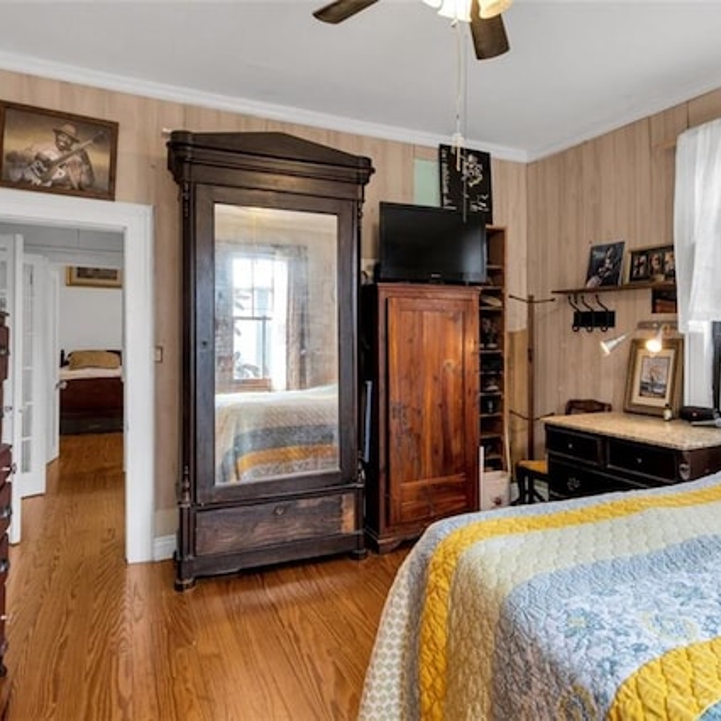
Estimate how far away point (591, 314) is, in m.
3.928
